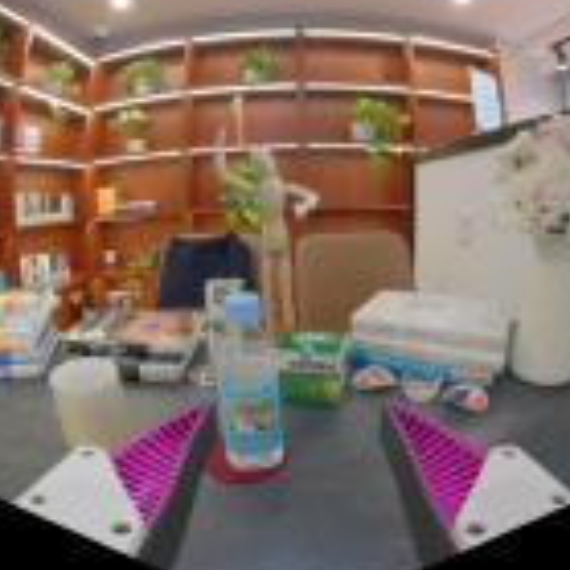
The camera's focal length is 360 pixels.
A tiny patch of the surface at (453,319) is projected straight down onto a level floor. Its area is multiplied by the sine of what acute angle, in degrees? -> 87
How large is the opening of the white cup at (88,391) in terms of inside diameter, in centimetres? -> 7.5
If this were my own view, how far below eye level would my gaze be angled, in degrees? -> 14
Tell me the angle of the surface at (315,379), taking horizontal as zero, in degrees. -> 90
